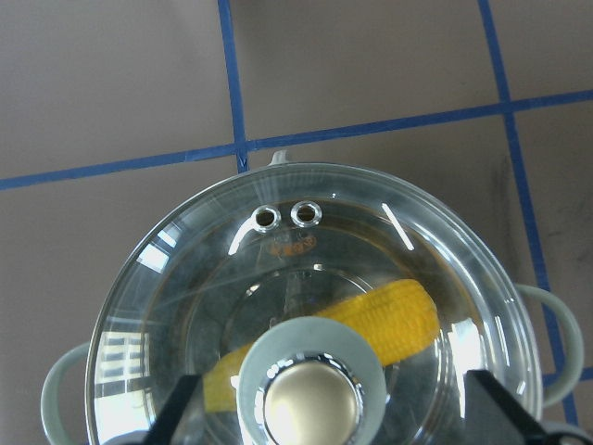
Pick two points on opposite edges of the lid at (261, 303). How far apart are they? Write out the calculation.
Real span ≈ 22.8 cm
Edges: (105, 303), (521, 303)
Span in pixels = 521 − 105 = 416 px
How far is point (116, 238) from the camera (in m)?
0.378
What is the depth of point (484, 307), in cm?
24.0
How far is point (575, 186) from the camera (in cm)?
37.5
